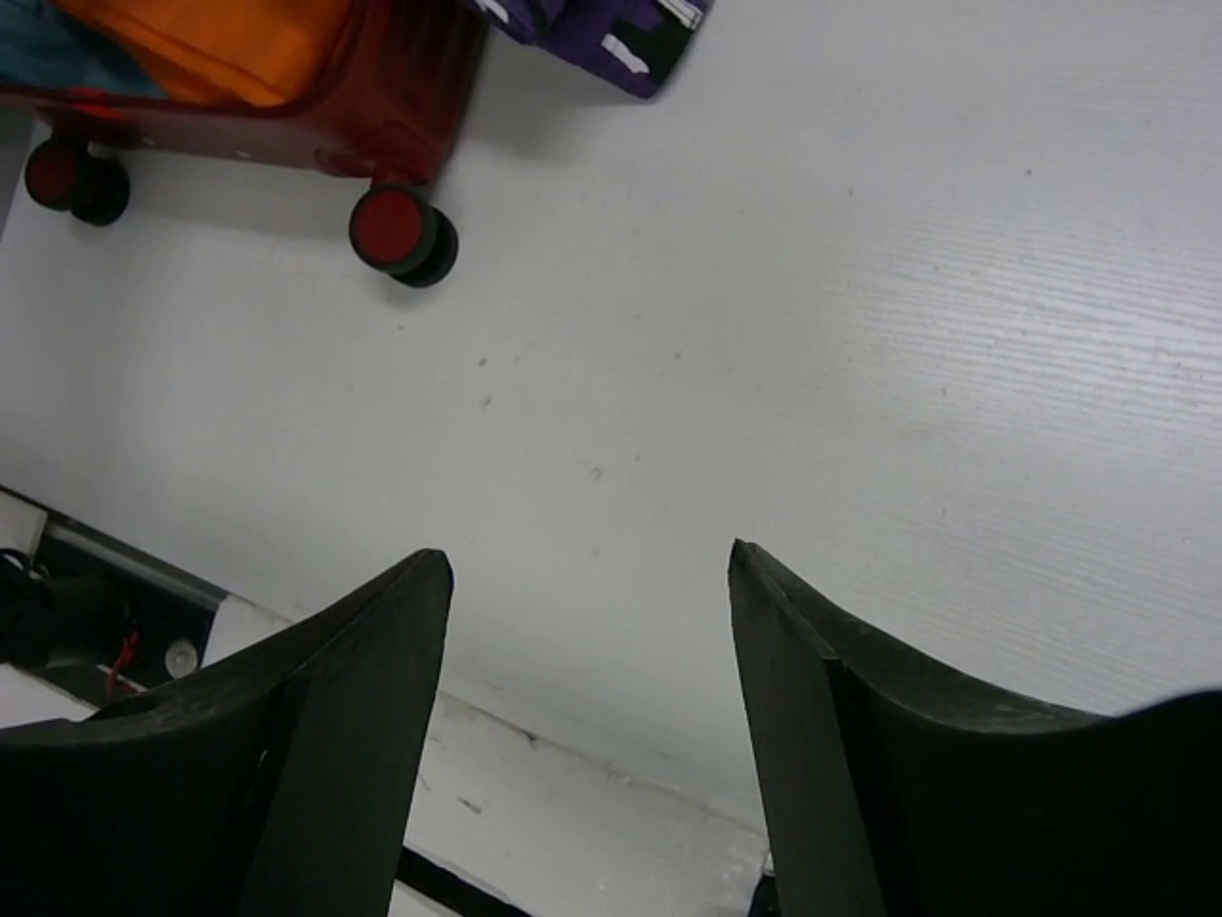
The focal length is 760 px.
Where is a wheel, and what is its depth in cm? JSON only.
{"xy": [73, 182], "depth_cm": 57.8}
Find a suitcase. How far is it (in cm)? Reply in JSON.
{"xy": [379, 119], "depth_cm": 42.9}
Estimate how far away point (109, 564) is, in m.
0.586
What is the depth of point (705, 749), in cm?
41.0
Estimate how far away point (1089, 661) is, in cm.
35.1
